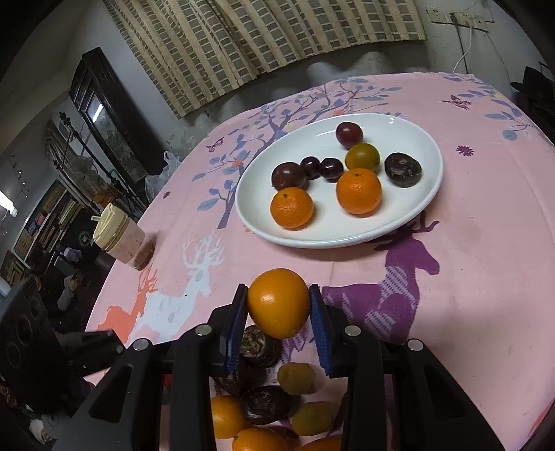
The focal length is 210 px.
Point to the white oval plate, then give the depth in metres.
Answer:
[427, 194], 0.146 metres

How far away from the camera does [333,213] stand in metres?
0.216

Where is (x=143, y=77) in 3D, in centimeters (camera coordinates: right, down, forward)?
(-93.1, -108.8, 93.3)

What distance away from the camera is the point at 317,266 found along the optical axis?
0.192 m

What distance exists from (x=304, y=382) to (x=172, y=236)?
12.81 inches

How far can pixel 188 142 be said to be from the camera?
1.075 m

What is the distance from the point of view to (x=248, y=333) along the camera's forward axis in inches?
6.25

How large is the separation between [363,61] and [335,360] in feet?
3.608

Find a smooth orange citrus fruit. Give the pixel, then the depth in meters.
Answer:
[278, 302], 0.103 meters

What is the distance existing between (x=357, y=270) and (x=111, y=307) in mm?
445

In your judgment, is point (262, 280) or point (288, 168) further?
point (288, 168)

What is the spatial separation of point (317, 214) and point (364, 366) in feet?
0.589

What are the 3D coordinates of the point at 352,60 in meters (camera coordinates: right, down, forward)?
(0.336, -0.804, 0.688)

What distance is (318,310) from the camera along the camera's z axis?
9.5 centimetres

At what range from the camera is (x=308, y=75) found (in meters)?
0.815

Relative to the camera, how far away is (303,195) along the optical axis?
207mm

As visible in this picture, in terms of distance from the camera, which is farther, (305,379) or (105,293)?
(105,293)

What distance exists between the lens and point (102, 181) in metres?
1.698

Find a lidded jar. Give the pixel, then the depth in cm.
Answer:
(120,241), 29.4 cm
